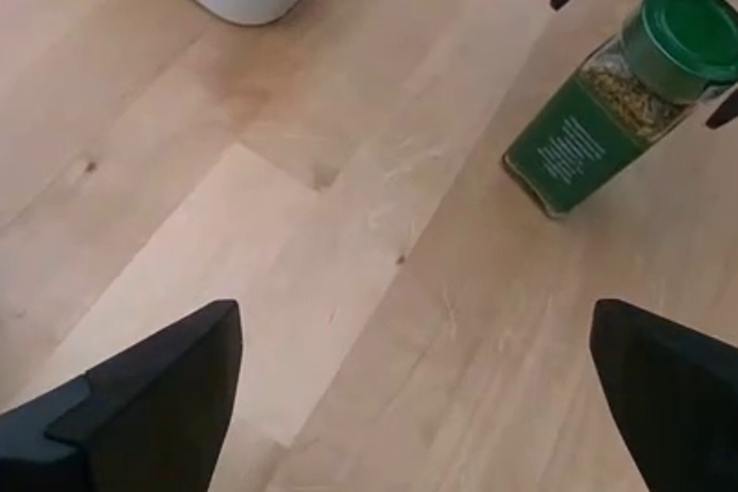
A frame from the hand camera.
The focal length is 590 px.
Can the hand, opened 2.5 centimeters, get around the green-lidded spice jar located at (675, 59)? no
Let me know the length of the green-lidded spice jar located at (675, 59). Measured end to end, the green-lidded spice jar located at (675, 59) is approximately 10.7 centimeters.
